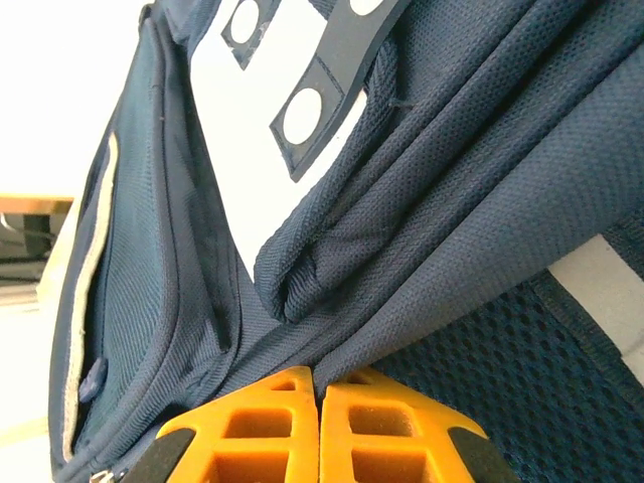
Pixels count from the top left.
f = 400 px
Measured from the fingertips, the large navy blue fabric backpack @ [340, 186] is 46 millimeters away.
